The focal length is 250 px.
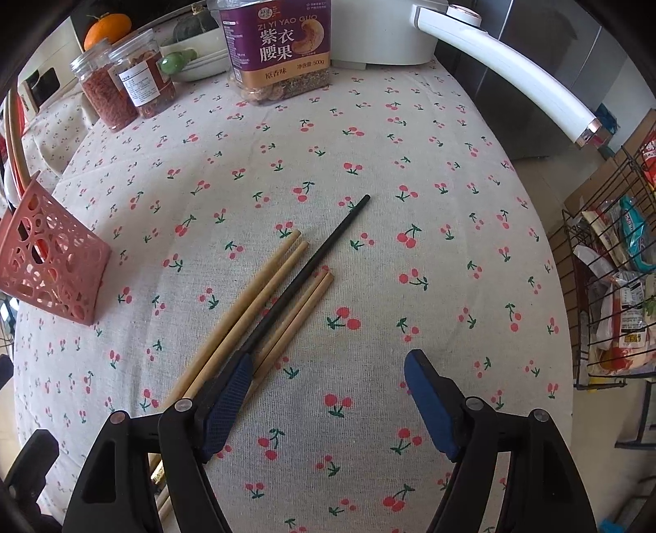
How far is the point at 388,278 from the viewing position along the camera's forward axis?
0.458ft

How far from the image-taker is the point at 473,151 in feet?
0.582

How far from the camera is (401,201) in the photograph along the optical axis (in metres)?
0.157

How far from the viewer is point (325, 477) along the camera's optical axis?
0.341 ft

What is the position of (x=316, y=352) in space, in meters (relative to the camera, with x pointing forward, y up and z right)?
(0.126, -0.033, -0.007)

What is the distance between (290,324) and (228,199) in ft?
0.325

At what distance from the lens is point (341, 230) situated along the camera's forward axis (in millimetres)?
148

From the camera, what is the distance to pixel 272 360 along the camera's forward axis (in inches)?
4.85

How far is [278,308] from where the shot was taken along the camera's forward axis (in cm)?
13.0

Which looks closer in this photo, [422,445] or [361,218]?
[422,445]

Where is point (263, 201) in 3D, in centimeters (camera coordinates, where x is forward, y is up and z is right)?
(15.6, 5.7, -4.4)

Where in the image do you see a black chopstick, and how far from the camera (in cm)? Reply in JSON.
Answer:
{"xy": [320, 254], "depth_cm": 14.1}

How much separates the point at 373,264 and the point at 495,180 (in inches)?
5.65

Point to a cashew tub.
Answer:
[279, 45]

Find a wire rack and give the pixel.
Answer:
(607, 287)

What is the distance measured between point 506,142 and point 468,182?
562 mm

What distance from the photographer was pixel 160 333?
12.7cm

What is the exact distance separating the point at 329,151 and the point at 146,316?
17.3 cm

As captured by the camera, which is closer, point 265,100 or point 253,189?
point 253,189

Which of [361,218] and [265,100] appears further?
[265,100]
